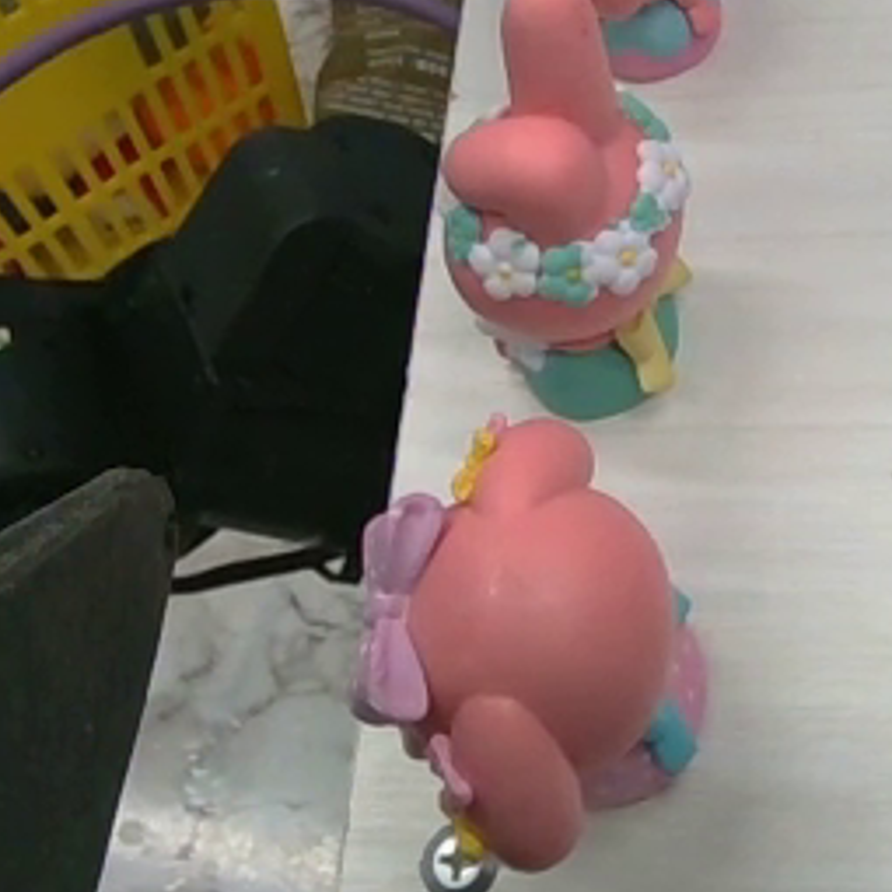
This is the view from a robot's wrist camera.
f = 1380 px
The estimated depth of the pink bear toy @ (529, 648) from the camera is 7 inches.
